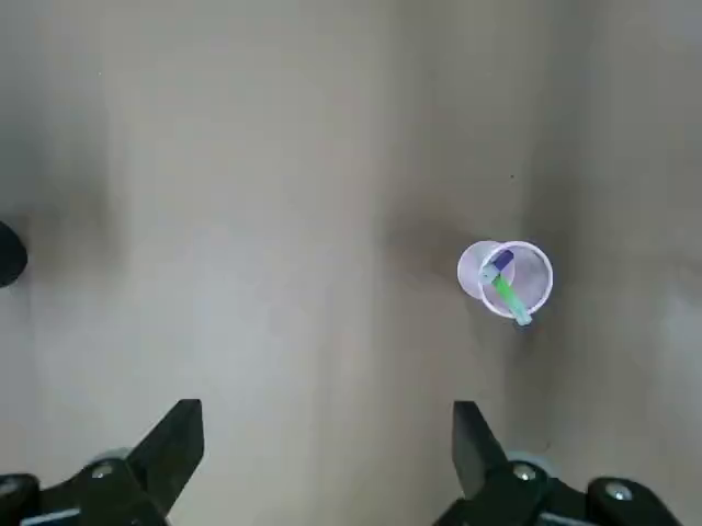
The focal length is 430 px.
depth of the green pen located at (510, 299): 49.8cm
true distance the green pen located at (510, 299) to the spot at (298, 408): 32.5cm
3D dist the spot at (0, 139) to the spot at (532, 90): 69.4cm
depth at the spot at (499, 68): 56.0cm
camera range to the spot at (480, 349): 60.7cm
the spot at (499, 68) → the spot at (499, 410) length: 47.7cm
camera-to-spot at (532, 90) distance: 56.6cm
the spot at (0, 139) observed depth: 53.8cm
